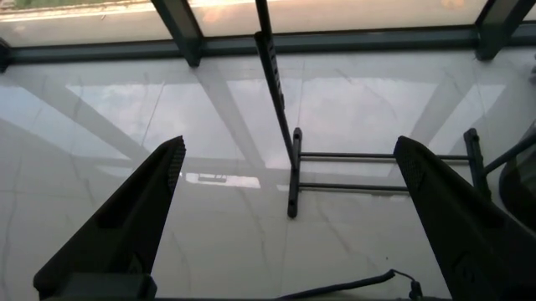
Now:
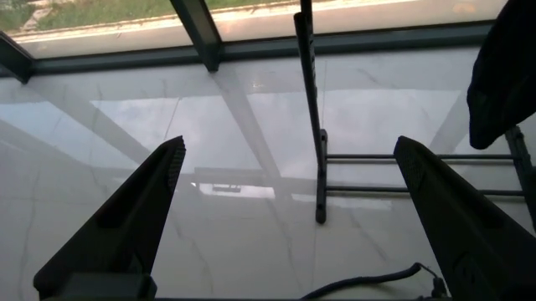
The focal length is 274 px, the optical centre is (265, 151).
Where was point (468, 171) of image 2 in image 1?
hidden
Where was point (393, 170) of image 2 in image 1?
[362, 168]
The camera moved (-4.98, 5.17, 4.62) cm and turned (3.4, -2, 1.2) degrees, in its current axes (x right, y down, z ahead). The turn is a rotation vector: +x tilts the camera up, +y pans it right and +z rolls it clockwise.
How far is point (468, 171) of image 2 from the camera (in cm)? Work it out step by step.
Match in image 1: hidden, so can't triangulate
Estimated depth ≈ 90.9 cm
